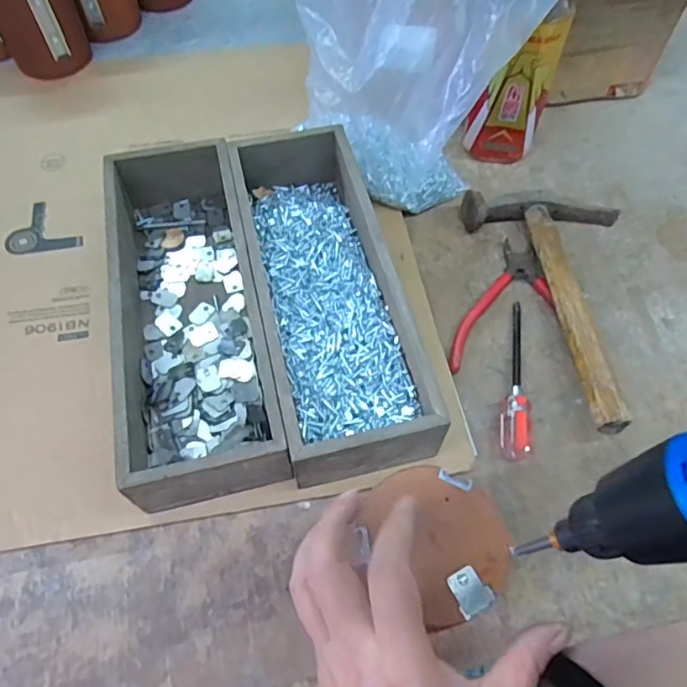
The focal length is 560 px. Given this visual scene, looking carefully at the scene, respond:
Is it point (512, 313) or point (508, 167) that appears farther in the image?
point (508, 167)

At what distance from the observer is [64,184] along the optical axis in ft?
1.736

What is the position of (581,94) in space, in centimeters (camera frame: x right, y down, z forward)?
(25.1, -26.2, 59.4)

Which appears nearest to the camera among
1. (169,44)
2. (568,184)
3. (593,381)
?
(593,381)

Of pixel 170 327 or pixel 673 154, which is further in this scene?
pixel 673 154

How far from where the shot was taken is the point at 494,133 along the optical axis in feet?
1.755

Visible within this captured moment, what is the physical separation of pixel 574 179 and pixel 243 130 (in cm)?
33.3

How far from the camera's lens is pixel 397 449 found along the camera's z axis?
0.356 m

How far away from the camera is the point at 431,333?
454mm

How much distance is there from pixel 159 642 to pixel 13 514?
129 millimetres

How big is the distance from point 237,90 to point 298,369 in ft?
1.144

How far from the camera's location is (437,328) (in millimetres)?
459

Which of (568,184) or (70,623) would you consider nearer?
(70,623)

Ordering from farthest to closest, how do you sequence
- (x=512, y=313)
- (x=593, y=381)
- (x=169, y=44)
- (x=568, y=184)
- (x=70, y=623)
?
(x=169, y=44)
(x=568, y=184)
(x=512, y=313)
(x=593, y=381)
(x=70, y=623)

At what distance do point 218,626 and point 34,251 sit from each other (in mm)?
346

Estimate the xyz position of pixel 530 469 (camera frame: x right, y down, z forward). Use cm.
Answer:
(13.6, 9.2, 41.1)

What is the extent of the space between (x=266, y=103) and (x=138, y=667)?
50.2 cm

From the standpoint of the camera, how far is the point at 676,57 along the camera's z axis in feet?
2.127

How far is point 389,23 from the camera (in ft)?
1.375

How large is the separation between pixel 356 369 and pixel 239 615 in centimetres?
17.6

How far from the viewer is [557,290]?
0.460m

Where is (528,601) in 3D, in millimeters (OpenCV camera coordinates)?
(120, 167, 365)

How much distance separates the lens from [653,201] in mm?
539
